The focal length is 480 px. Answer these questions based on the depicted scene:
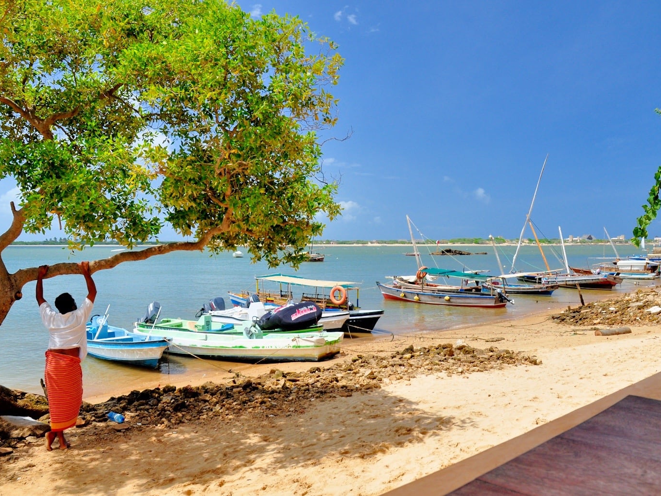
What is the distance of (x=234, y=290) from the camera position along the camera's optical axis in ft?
154

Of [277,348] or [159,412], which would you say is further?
[277,348]

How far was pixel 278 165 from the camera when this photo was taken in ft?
24.3

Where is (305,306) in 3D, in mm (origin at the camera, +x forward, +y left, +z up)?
(19289, 1006, -2379)

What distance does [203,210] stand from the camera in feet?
25.4

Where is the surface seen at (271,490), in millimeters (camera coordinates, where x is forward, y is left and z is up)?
(5509, 677, -2807)

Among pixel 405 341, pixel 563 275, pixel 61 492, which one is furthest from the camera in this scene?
pixel 563 275

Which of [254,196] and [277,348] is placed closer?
[254,196]

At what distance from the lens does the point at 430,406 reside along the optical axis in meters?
8.28

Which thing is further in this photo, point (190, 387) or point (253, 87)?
point (190, 387)

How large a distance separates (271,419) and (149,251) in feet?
11.7

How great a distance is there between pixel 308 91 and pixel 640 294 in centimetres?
2584

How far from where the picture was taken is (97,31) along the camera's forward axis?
26.8 feet

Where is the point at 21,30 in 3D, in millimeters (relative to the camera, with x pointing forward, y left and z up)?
(7499, 4838, 3414)

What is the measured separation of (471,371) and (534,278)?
34184 millimetres

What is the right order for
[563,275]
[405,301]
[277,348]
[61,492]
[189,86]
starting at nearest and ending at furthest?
[61,492] → [189,86] → [277,348] → [405,301] → [563,275]

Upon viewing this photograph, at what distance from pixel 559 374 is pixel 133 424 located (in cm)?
832

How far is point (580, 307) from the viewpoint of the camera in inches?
1012

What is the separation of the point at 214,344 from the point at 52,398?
1118 centimetres

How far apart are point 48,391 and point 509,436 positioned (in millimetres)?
6286

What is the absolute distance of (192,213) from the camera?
7.49 m

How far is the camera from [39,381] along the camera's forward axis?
15936 mm

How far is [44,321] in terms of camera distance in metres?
6.43
